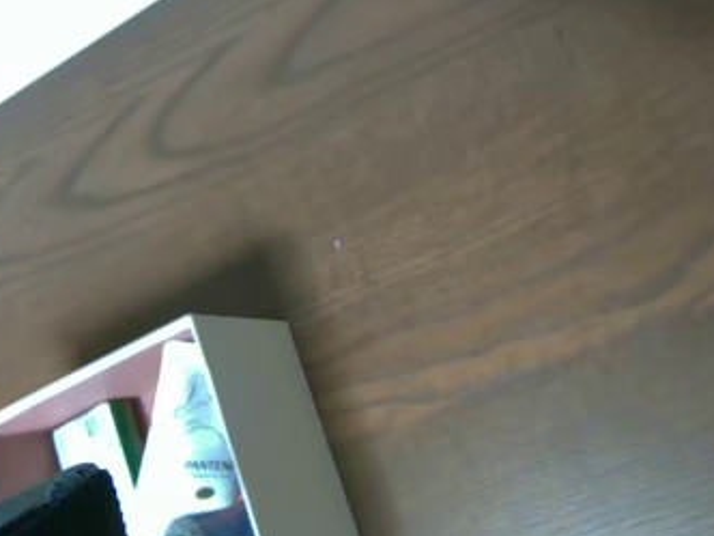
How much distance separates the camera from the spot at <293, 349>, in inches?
17.5 inches
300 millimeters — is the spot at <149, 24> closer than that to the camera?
nope
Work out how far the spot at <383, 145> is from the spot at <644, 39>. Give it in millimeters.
163 millimeters
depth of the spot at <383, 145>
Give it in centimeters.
43.4 centimeters
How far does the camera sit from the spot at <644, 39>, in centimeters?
36.8 centimeters
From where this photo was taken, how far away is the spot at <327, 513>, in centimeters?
39.5 centimeters
